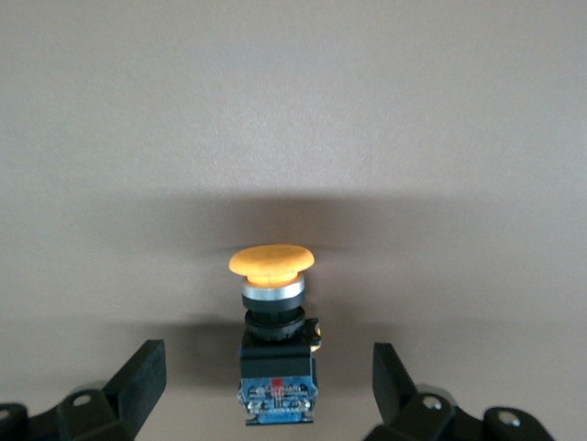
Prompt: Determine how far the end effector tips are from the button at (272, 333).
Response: 0.013 m

